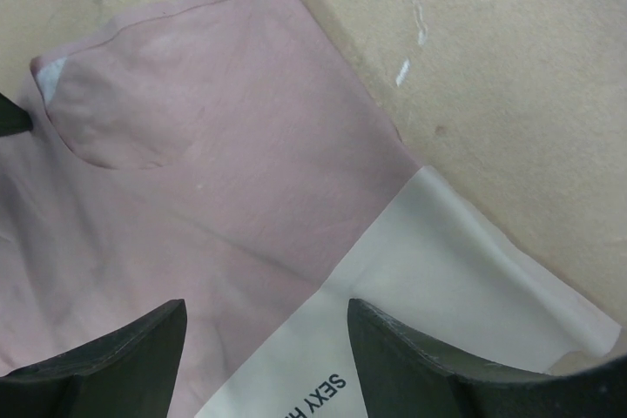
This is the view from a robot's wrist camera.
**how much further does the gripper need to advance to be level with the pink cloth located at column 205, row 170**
6.4 cm

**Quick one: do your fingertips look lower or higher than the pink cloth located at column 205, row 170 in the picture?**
lower

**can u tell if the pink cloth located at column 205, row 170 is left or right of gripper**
left

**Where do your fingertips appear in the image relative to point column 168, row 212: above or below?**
below

